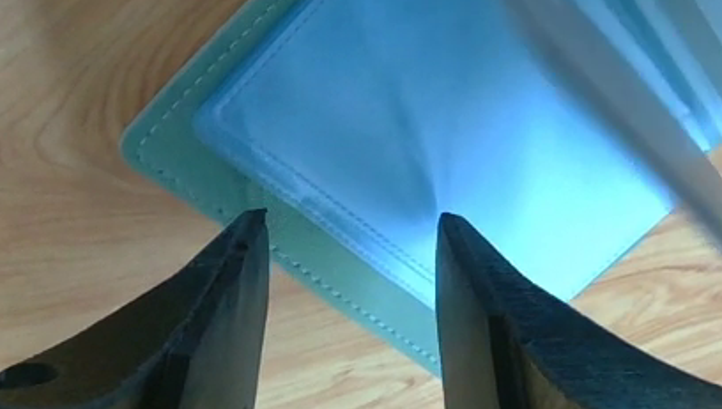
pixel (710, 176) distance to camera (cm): 18
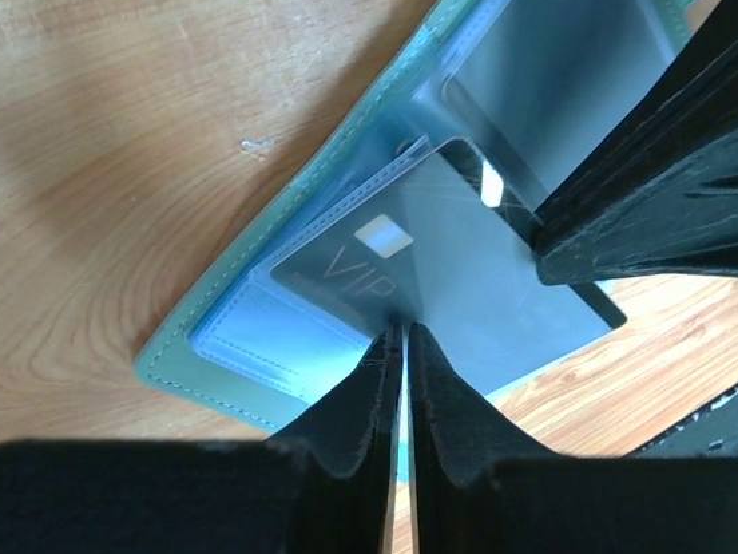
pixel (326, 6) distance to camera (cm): 12
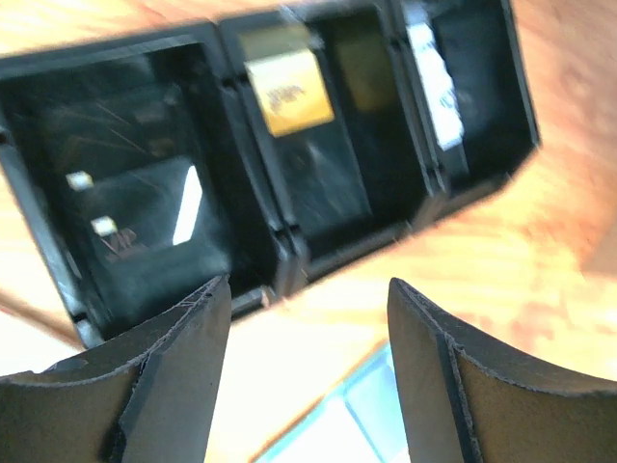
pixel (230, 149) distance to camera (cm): 25
